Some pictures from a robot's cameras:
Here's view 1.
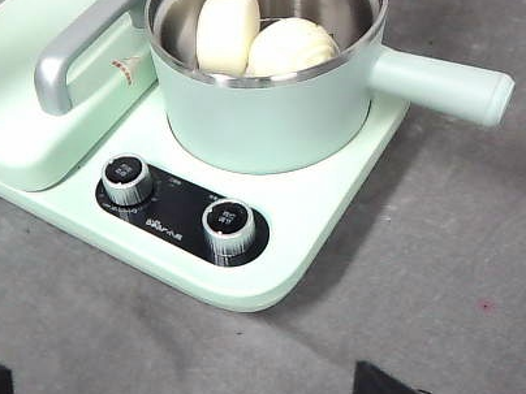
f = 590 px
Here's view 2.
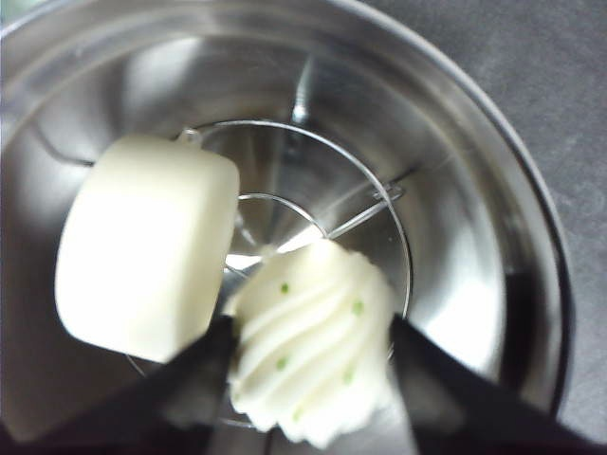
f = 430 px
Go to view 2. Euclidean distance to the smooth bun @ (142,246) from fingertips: 2 inches
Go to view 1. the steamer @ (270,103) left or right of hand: right
